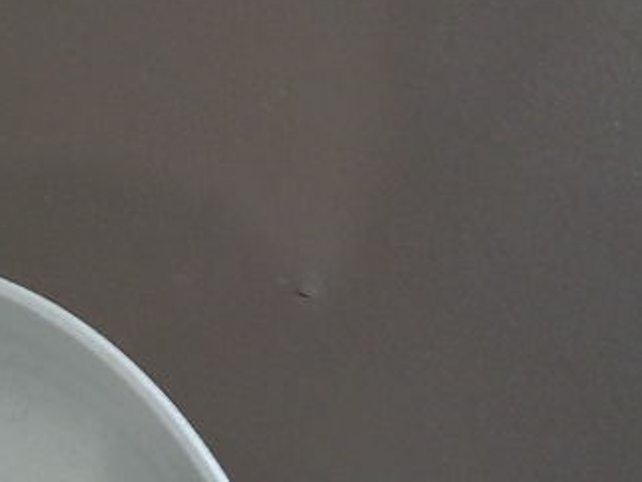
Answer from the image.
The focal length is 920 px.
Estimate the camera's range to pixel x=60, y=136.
26.2 centimetres
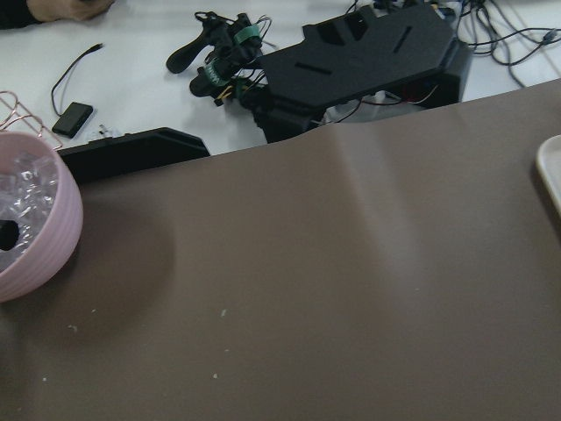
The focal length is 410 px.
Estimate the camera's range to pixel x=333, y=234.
42.8 centimetres
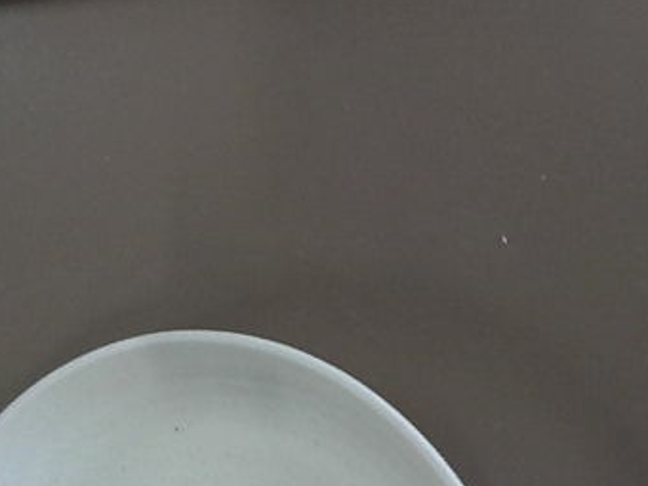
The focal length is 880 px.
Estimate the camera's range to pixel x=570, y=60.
24.3 centimetres
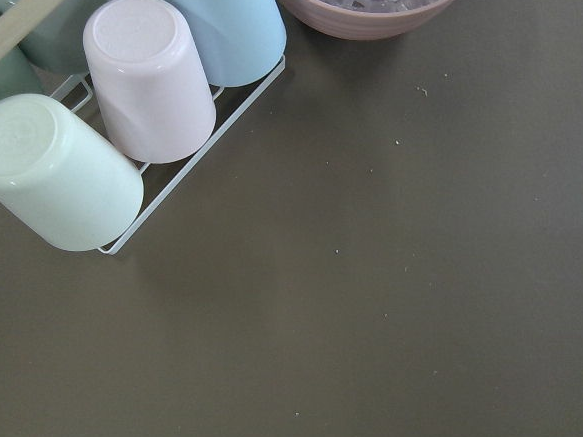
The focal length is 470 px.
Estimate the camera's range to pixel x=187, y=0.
26.0 centimetres
